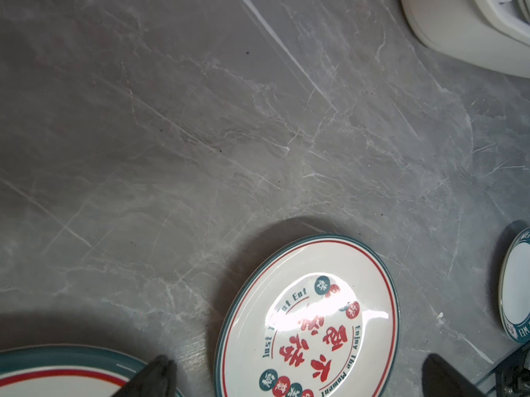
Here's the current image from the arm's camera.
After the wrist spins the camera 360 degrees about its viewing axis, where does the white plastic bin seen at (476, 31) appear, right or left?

Right

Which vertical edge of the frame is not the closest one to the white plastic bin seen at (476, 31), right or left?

Left

